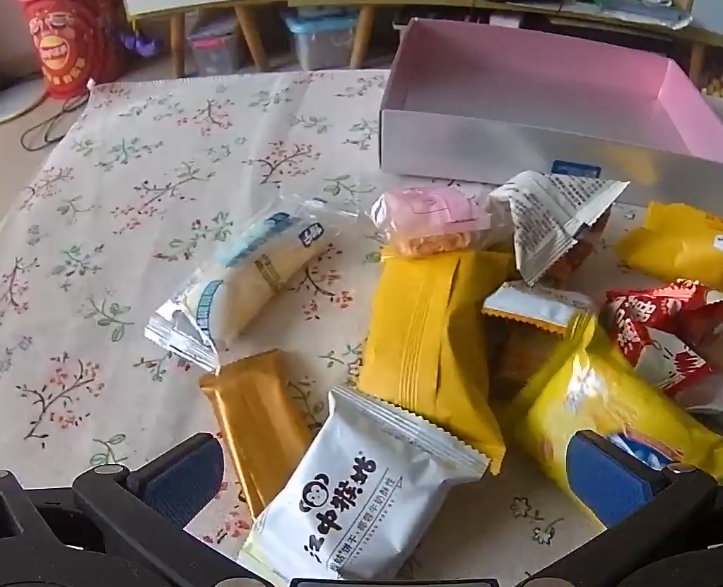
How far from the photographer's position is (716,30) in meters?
0.944

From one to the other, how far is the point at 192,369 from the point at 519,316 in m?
0.154

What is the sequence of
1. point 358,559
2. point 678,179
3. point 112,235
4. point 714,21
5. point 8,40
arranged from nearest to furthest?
point 358,559 < point 678,179 < point 112,235 < point 714,21 < point 8,40

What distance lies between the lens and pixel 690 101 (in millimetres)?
363

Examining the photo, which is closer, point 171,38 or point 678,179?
point 678,179

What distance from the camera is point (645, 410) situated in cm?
16.1

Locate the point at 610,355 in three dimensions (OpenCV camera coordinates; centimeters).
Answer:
(9.2, 2.3, 18.0)

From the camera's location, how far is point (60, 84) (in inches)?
46.53

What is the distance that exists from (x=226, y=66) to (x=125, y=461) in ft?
3.893

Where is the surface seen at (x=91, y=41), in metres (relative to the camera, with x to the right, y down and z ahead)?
(-0.708, -0.653, 1.128)

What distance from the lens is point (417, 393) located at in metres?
0.191

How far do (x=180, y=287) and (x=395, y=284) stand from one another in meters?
0.115

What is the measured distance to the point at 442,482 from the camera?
0.167 meters

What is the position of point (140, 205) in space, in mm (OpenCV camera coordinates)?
(-152, -60, 338)

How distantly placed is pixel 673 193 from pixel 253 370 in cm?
27.6

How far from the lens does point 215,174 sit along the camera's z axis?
0.356 m

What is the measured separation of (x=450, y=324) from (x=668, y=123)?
0.341 metres

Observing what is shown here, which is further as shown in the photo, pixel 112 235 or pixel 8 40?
pixel 8 40

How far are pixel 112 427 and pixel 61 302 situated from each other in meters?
0.101

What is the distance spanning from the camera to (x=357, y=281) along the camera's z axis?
0.920ft

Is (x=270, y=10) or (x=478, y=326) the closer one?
(x=478, y=326)

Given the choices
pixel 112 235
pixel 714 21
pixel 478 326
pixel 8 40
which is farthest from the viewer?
pixel 8 40

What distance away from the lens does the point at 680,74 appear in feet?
1.238
